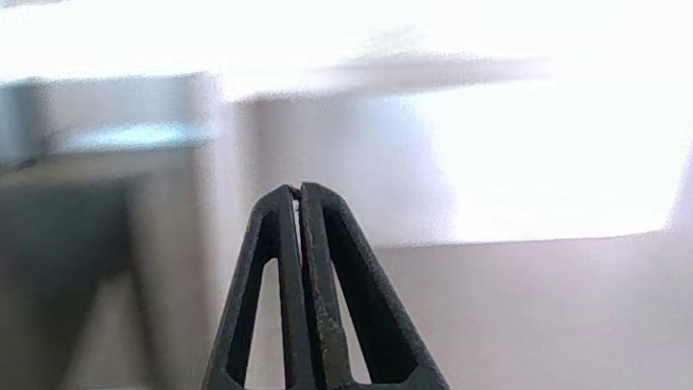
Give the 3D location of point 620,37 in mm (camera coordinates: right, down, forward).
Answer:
(157, -91, 395)

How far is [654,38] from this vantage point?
0.399 meters

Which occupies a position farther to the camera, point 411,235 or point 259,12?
point 411,235

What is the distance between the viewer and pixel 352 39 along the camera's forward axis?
360mm

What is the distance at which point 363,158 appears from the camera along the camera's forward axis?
78.4cm

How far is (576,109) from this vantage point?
2.618 ft

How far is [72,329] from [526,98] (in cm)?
56.9

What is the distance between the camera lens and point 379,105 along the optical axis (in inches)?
29.77

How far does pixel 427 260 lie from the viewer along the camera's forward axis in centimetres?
82.2

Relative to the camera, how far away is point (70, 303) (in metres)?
0.523

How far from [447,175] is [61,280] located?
0.483 metres

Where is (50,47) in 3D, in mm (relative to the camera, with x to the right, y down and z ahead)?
(-162, -81, 325)

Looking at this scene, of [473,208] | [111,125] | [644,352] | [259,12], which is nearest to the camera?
[259,12]

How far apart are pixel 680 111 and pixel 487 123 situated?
0.231 m

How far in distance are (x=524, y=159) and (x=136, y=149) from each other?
1732mm

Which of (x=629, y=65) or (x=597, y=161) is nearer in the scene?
(x=629, y=65)

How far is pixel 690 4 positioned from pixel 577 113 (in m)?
0.416

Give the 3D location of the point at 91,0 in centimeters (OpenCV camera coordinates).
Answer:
(-13.8, -10.5, 32.5)

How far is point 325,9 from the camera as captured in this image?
0.348 m

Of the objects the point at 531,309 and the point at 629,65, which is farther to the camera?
the point at 531,309

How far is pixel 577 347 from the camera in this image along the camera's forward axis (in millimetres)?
685

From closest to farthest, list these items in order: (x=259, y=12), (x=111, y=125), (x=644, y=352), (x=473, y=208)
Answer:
1. (x=259, y=12)
2. (x=644, y=352)
3. (x=473, y=208)
4. (x=111, y=125)
